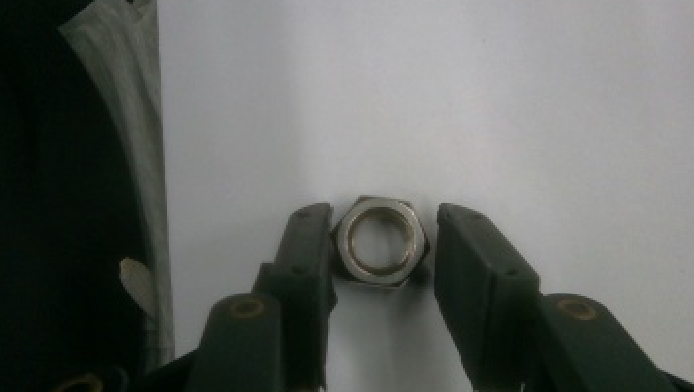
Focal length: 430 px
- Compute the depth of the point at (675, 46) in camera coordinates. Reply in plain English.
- Depth: 11.7 cm.
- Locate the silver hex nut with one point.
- (378, 241)
